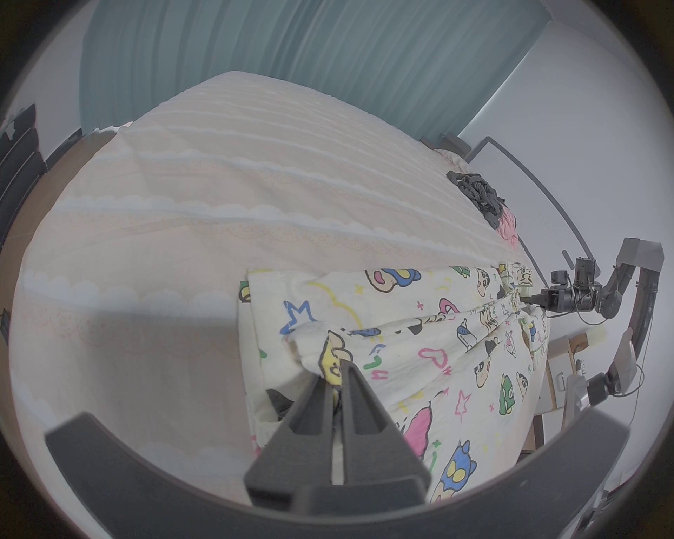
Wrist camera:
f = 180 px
Of the point at (232, 287) and the point at (367, 176), which lies nearer to the camera?
Options: the point at (232, 287) | the point at (367, 176)
Answer: the point at (232, 287)
Any idea how far the point at (456, 138) is from the point at (232, 287)?
Options: 2467.0 cm | 234.9 cm | 1126.6 cm | 514.4 cm
Answer: 234.9 cm
Between the point at (363, 115) and the point at (307, 255), what's closest to the camera?
Options: the point at (307, 255) | the point at (363, 115)
Answer: the point at (307, 255)
What's the camera's distance to the point at (248, 273)?
Options: 6.8 cm | 10.6 cm
Answer: 10.6 cm
depth of the point at (456, 138)
Options: 144.4 cm | 78.5 cm
Answer: 144.4 cm
Tell me the distance from the viewpoint to the point at (364, 146).
Options: 35.4 cm | 53.9 cm
Answer: 35.4 cm
Using depth, how far is the point at (367, 176) from the point at (307, 255)?
Options: 19.7 cm | 33.9 cm
Answer: 19.7 cm
